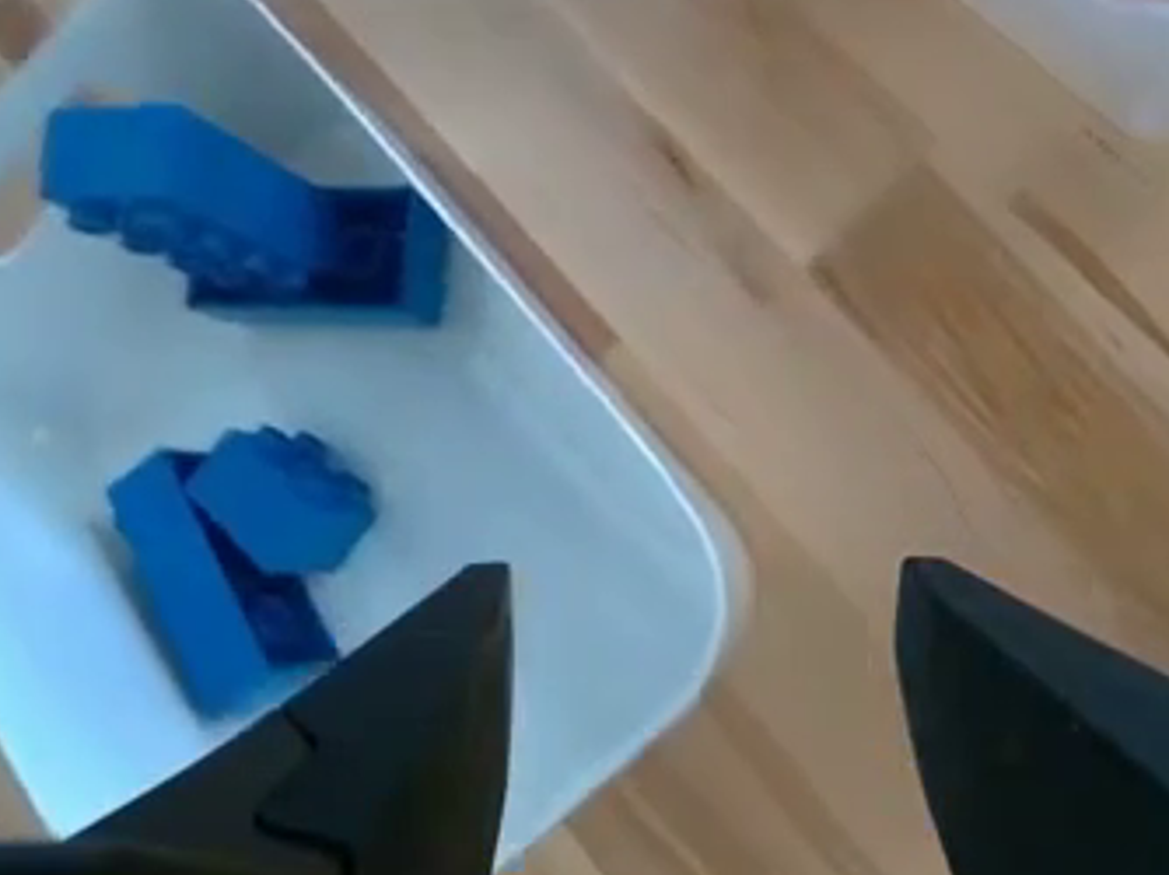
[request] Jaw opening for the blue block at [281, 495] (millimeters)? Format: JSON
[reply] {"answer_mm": 42}
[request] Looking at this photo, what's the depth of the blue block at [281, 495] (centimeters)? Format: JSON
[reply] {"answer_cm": 27.2}
